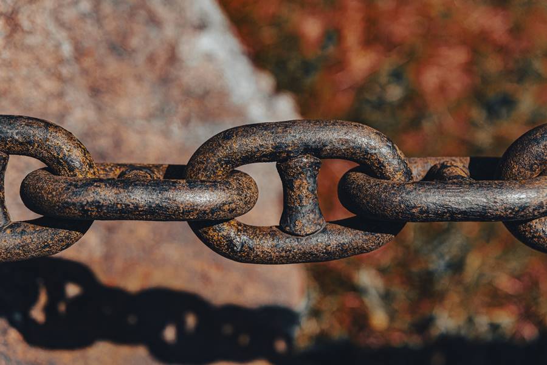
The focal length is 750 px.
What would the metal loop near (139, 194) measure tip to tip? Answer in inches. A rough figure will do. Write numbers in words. Six inches
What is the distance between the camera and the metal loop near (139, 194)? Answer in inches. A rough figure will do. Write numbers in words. Eighteen inches
